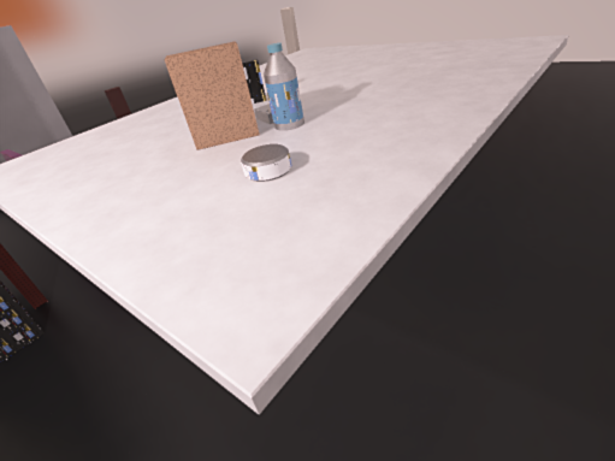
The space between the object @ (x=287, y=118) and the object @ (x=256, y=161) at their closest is 15.8 cm.
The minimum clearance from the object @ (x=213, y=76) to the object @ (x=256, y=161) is 15.5 cm.
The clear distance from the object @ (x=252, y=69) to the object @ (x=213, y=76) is 23.2 cm.
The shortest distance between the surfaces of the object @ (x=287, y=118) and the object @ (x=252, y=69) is 21.9 cm.
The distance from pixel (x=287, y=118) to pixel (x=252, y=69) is 29.8 cm.
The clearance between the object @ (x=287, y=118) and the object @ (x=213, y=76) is 3.9 cm.
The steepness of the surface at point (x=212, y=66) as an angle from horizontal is 90°.
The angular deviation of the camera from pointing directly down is 55°.
